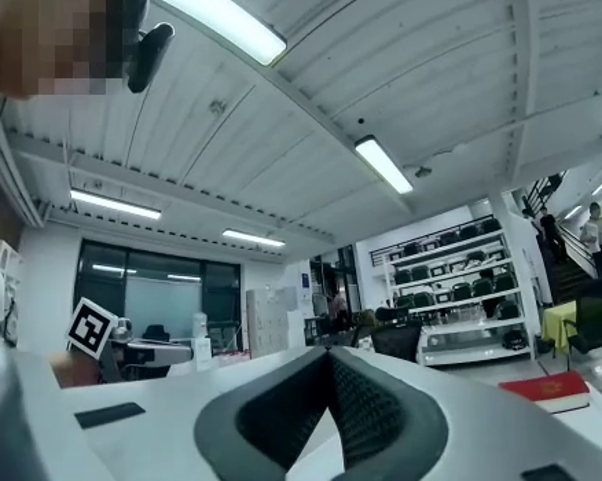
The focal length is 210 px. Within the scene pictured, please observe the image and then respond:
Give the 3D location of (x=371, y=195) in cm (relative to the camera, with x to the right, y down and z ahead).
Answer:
(115.9, -75.0, 325.6)

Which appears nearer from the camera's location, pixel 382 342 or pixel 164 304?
pixel 382 342

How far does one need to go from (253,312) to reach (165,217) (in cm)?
266.3

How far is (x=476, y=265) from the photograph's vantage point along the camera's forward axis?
2.355 metres

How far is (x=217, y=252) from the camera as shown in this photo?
4.791 metres

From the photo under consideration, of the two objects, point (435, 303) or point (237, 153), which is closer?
point (237, 153)

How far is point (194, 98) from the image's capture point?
5.069ft

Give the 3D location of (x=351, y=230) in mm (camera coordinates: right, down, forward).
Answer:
(1137, -240, 4613)

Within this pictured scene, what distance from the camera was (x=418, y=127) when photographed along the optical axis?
6.192ft

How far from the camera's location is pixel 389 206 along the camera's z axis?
3.616 meters

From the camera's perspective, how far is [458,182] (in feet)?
9.275

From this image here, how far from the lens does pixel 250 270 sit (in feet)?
16.641

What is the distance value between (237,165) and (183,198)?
2.942 ft

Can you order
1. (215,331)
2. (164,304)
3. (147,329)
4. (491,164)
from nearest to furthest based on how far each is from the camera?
1. (491,164)
2. (147,329)
3. (164,304)
4. (215,331)

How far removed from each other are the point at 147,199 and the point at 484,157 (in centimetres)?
508.7

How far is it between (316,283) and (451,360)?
4062 mm

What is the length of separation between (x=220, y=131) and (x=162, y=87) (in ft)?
2.256

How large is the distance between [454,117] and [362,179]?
1.436 metres

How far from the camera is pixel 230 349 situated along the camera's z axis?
4466mm

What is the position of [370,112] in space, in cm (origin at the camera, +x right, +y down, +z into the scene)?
(64.3, -126.1, 176.2)

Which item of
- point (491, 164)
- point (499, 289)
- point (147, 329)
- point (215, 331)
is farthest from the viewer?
point (215, 331)

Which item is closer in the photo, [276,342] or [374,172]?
[374,172]

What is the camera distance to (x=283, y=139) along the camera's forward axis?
2.105 meters
